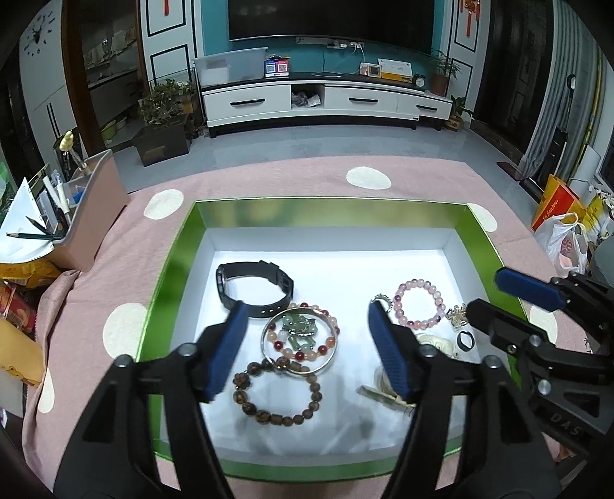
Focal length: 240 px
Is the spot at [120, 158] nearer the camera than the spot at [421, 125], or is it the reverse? The spot at [120, 158].
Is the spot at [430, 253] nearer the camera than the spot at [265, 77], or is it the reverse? The spot at [430, 253].
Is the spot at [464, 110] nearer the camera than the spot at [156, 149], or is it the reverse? The spot at [156, 149].
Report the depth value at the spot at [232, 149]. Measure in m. 1.38 m.
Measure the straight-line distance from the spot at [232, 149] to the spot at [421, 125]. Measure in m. 1.73 m.
